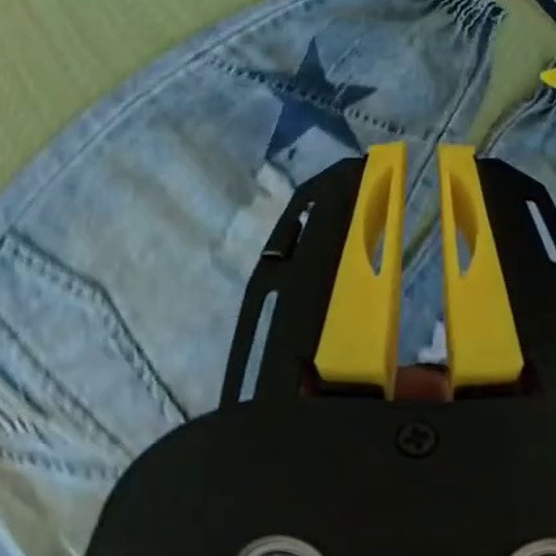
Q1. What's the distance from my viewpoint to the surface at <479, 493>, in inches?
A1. approx. 2 inches

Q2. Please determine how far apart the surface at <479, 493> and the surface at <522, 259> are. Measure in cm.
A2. approx. 5 centimetres

